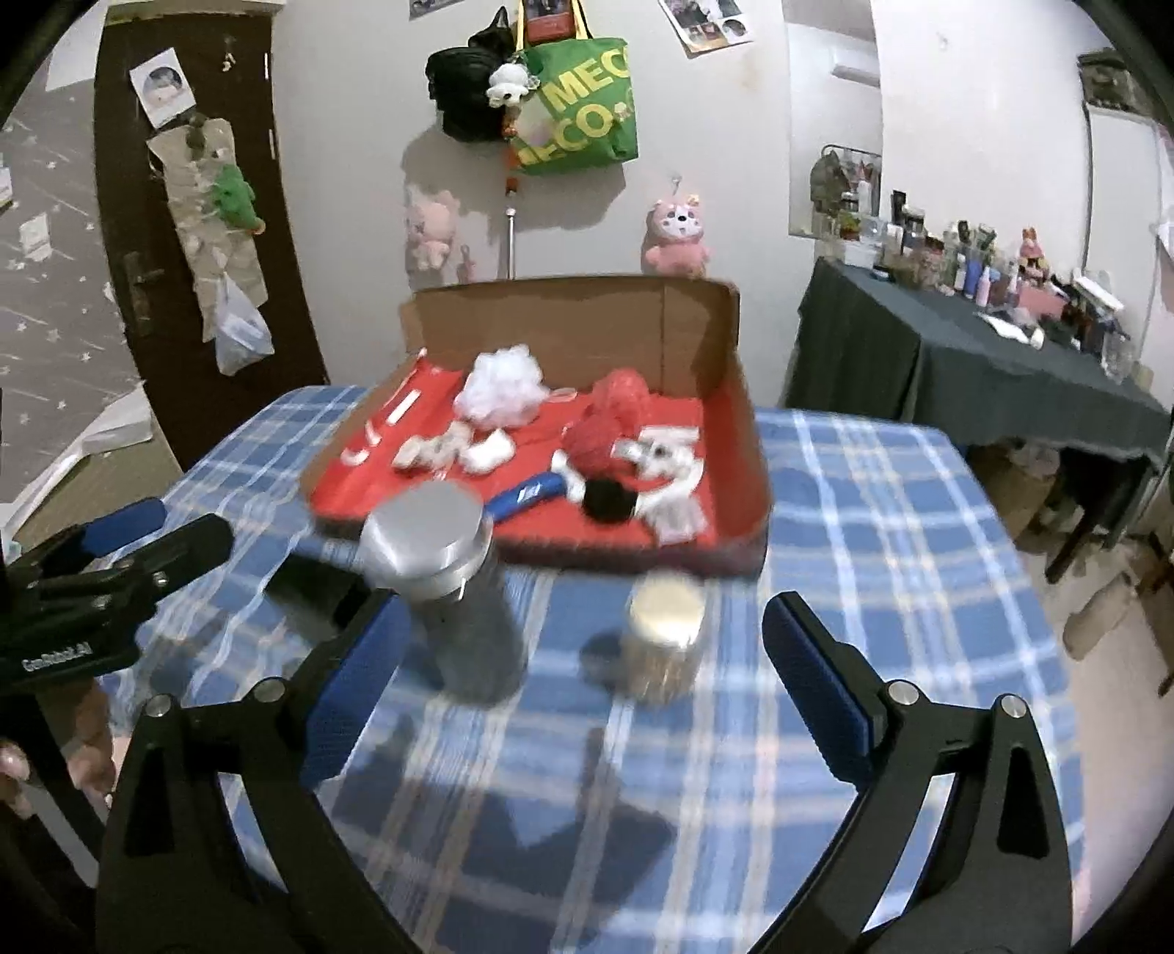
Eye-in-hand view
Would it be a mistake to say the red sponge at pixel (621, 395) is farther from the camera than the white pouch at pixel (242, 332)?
yes

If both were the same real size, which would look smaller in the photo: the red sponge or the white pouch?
the white pouch

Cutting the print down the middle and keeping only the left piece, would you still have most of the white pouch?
yes

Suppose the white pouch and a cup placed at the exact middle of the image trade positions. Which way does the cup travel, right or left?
left

